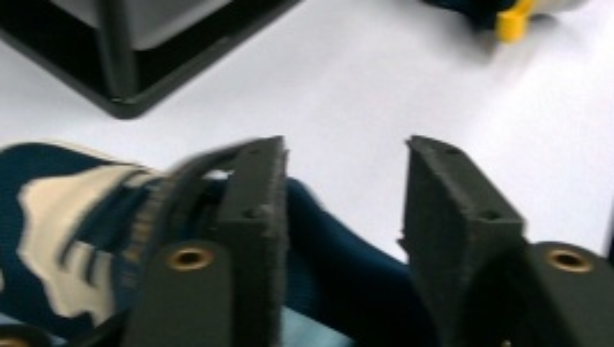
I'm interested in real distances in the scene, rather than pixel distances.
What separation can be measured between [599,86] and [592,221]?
0.435 feet

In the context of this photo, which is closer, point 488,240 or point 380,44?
point 488,240

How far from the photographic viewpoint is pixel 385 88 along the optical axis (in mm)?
331

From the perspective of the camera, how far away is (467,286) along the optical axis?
3.10 inches

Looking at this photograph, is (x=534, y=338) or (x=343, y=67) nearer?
(x=534, y=338)

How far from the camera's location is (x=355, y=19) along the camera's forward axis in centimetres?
37.3

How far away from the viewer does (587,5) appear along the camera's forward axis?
0.435 m

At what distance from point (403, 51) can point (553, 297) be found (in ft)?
1.030

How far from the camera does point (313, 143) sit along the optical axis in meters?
0.293

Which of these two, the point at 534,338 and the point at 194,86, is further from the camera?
the point at 194,86

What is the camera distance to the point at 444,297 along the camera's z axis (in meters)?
0.085

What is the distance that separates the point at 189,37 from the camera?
0.319 m

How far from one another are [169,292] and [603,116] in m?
0.361

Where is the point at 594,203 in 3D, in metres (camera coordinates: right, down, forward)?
(0.169, 0.017, 0.294)

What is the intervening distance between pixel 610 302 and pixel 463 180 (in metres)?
0.030

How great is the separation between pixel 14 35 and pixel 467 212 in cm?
31.4

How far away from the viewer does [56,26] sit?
0.305 m

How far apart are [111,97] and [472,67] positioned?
245 millimetres

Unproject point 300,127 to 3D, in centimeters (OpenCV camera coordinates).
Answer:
(-0.4, -2.8, 30.0)

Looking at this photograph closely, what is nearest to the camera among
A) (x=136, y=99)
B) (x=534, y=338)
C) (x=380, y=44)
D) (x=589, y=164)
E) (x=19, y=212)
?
(x=534, y=338)

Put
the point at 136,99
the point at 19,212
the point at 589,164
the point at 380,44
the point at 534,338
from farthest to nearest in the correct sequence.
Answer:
the point at 380,44, the point at 589,164, the point at 136,99, the point at 19,212, the point at 534,338

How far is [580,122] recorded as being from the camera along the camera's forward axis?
335 mm

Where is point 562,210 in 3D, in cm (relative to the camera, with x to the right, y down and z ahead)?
(14.6, 2.1, 28.8)
